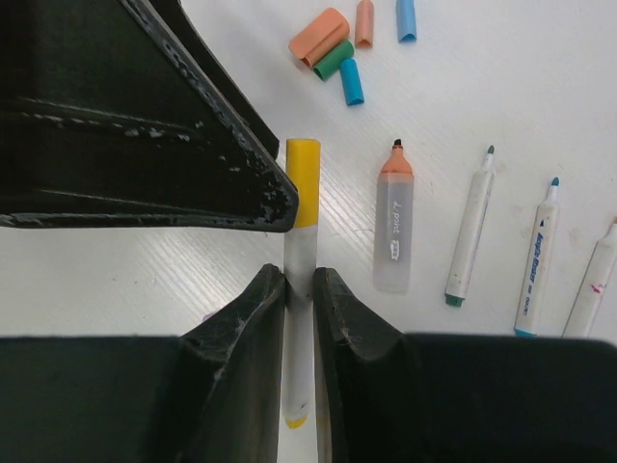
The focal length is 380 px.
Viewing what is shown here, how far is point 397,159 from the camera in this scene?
9.98 inches

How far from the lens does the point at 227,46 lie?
27.9 centimetres

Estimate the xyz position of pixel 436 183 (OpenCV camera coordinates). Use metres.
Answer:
(0.090, -0.031, 0.261)

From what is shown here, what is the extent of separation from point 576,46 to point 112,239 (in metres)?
0.356

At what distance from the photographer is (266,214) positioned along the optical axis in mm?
108

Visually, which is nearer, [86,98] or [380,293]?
[86,98]

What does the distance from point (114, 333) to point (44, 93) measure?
232 mm

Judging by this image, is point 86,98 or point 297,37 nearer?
point 86,98

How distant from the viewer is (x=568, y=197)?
25.4 centimetres

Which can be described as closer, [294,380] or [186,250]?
[294,380]

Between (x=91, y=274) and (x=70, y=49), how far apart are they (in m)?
0.234

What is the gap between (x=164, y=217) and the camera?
0.100m

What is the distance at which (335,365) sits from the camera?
0.208 feet

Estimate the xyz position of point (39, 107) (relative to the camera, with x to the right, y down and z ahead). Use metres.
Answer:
(-0.061, -0.027, 0.085)

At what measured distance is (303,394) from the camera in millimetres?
158

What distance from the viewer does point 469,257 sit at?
0.251m

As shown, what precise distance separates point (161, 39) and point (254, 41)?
215mm

